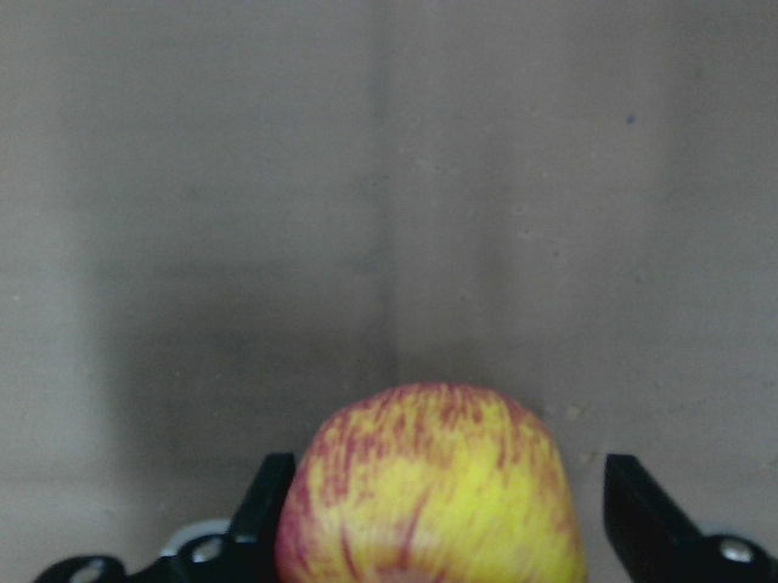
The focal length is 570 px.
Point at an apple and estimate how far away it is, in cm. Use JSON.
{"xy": [433, 485], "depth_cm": 10.6}
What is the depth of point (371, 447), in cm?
11.3
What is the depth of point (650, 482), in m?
0.122
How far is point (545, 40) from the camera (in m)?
0.139
